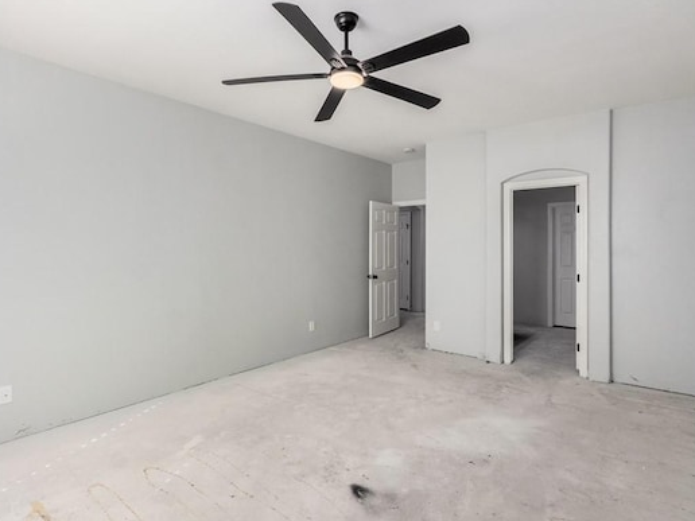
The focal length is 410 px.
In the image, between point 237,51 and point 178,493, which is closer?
point 178,493

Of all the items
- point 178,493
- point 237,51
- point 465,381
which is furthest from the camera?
point 465,381

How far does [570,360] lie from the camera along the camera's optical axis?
463cm

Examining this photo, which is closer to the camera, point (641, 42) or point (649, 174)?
point (641, 42)

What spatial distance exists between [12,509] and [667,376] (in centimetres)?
478

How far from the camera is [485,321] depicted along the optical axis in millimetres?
4675

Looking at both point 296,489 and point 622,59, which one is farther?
point 622,59

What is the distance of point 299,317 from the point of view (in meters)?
4.86

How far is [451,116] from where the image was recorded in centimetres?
398

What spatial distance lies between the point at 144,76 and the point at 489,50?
2503 millimetres

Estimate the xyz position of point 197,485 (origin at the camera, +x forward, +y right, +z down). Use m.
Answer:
(2.23, -0.81, 1.22)

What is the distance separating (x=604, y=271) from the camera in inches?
153

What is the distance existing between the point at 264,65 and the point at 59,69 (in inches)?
58.4

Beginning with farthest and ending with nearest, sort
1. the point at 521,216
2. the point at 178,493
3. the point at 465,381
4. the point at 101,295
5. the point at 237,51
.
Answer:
the point at 521,216 > the point at 465,381 > the point at 101,295 > the point at 237,51 > the point at 178,493

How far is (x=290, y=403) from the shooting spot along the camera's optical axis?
3394mm

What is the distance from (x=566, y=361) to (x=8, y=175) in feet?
17.5

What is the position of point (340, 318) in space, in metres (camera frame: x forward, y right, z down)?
(5.43, -0.10, 0.76)

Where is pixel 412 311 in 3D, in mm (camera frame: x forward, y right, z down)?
(8011, 1276, 996)

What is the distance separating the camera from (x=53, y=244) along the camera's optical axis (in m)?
2.89

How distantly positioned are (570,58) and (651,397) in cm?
286

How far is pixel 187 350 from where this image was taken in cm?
374

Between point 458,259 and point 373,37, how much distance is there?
9.82 ft

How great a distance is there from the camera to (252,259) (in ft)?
14.1
